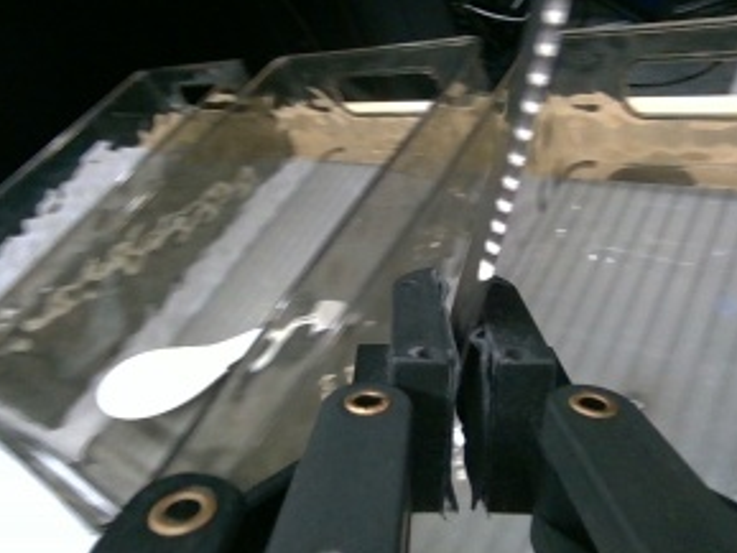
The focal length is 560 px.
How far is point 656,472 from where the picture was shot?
55mm

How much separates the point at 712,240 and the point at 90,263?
1.055 feet

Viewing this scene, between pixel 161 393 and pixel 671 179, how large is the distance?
275 millimetres

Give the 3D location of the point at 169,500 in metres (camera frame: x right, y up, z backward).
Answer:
(-0.020, -0.023, -0.057)

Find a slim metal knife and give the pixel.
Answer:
(516, 159)

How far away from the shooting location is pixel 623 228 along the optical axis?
252 mm

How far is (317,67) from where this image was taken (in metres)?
0.352

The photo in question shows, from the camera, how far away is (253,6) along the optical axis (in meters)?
1.322

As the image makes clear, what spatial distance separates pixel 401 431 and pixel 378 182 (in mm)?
174

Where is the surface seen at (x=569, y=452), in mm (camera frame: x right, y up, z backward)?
(22, -19, -60)

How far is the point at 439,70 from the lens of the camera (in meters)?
0.297

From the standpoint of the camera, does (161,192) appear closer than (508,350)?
No

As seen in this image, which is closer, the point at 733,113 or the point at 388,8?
the point at 733,113

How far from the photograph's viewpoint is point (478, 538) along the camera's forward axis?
0.629 feet

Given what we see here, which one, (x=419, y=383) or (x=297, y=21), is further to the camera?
(x=297, y=21)

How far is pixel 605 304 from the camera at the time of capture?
23.1cm

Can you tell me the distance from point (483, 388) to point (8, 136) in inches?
43.18

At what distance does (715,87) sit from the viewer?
0.822 ft
